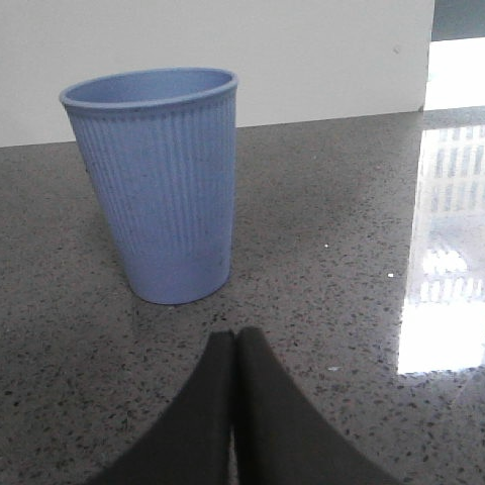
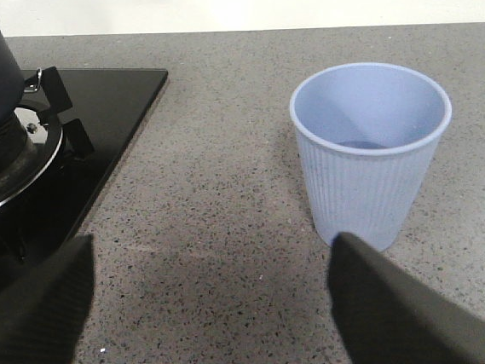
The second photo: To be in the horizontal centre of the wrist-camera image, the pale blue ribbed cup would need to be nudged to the left.
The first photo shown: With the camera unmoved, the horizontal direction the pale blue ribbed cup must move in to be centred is right.
